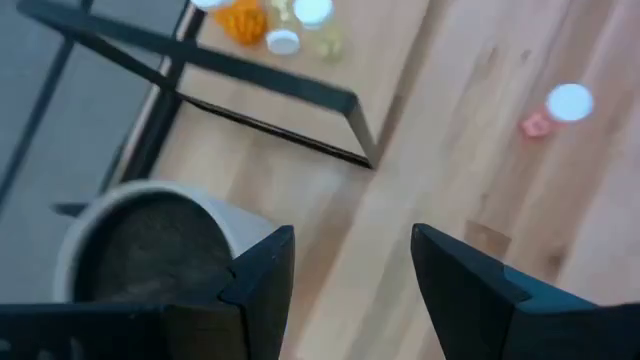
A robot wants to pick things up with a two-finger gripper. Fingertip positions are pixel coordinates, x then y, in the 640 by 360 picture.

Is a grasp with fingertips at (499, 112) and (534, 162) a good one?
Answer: No

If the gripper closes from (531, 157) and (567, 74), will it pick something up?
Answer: Yes

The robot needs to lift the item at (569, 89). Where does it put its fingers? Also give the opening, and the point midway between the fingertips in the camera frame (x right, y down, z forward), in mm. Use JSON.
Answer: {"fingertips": [[529, 92], [570, 140]], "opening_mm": 48, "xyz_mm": [178, -53, 253]}

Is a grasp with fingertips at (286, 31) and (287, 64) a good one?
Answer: Yes

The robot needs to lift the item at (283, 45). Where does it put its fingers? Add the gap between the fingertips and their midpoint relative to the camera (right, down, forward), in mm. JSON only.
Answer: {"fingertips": [[269, 71], [302, 23]], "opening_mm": 51, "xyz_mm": [-33, -119, 283]}

